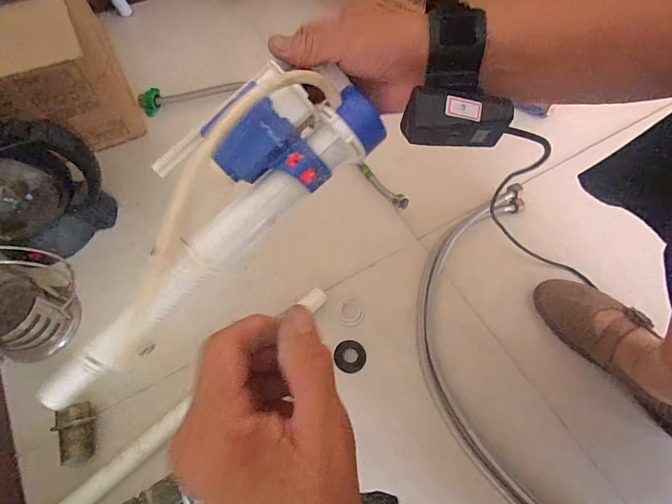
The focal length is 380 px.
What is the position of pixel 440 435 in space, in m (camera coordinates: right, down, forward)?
(0.134, 0.235, 0.483)

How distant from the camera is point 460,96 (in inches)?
9.83

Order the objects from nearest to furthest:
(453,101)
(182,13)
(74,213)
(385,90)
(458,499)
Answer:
(453,101), (385,90), (458,499), (74,213), (182,13)

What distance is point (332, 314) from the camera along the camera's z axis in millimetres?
516

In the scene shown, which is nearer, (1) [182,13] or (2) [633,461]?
(2) [633,461]

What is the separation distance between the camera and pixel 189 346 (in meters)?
0.507

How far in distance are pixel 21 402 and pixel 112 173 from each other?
13.27 inches

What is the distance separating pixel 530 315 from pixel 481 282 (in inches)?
3.14

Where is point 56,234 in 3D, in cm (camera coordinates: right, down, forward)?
(-39.1, -2.5, 52.8)

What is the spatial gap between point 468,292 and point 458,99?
36.7 centimetres

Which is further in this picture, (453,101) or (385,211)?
(385,211)

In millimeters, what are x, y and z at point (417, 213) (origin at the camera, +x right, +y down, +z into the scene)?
(132, -62, 607)

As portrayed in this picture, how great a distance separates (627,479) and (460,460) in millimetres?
194

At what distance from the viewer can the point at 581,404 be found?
0.484 m

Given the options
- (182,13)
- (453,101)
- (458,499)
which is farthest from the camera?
(182,13)

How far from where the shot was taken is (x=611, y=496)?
44.2 centimetres

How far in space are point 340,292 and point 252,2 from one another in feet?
2.306

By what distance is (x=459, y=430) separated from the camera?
0.452 m

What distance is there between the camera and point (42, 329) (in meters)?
0.473

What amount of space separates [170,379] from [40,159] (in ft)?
1.045

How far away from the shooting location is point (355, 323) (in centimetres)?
51.8

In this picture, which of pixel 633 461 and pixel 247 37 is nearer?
pixel 633 461

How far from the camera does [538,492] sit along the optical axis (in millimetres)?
435
